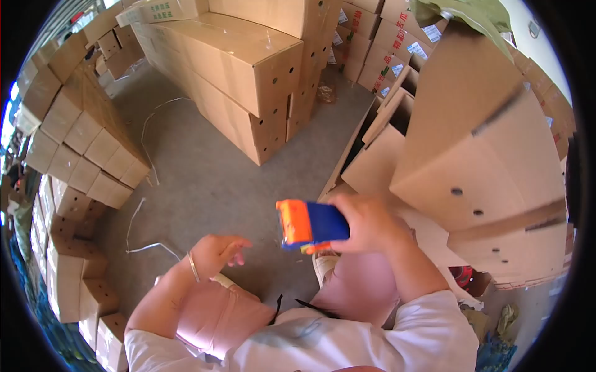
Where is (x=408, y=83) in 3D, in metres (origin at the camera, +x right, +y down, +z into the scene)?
(0.391, -0.321, 0.483)

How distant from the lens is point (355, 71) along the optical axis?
3.306 ft

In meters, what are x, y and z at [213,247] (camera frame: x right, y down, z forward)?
(-0.130, 0.115, 0.289)

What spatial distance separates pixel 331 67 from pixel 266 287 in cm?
126.1

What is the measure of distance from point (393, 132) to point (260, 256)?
0.632 m

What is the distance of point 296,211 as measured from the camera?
0.245 metres

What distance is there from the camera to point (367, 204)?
27.5 cm

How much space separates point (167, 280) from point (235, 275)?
48.6 centimetres

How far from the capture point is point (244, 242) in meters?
0.332

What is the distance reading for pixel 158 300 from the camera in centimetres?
21.8

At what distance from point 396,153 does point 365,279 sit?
260mm

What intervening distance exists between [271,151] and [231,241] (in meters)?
0.567

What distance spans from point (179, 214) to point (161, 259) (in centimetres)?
23.8

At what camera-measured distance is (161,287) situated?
0.229 metres

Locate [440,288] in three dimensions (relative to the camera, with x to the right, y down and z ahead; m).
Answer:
(0.273, 0.196, 0.221)

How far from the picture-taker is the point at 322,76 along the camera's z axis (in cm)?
104.2

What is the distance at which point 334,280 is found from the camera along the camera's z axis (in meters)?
0.382

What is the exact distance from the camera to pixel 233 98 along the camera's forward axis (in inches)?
19.86
